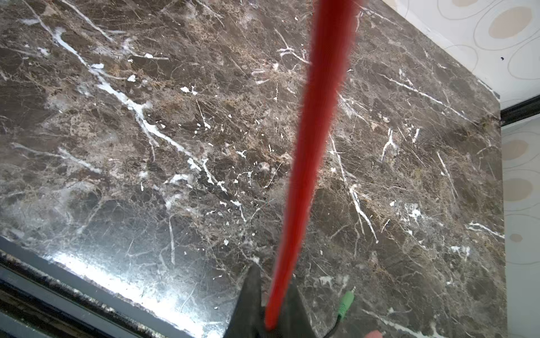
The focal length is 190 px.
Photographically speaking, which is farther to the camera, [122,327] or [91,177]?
[91,177]

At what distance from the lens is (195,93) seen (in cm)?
26.0

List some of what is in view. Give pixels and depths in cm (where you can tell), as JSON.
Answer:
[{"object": "red cable", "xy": [309, 146]}, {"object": "green plug", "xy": [346, 303], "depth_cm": 23.9}]

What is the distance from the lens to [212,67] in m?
0.28

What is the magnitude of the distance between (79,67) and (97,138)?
8.9 centimetres

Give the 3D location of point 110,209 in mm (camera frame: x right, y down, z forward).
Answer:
(-167, 43, 199)

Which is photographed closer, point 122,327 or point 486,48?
point 122,327

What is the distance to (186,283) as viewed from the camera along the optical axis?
0.20m

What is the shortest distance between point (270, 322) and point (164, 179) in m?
0.20

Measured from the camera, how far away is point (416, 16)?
0.46 meters

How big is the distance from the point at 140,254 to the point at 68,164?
11.7cm

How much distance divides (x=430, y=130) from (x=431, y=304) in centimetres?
29.1

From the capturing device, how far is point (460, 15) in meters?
0.43

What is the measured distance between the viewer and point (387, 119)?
13.96 inches

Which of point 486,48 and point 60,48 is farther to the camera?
point 486,48

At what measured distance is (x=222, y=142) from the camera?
0.25m

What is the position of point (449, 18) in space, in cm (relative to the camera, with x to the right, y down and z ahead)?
(41.9, -32.4, 44.1)

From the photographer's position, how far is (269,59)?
0.31 m
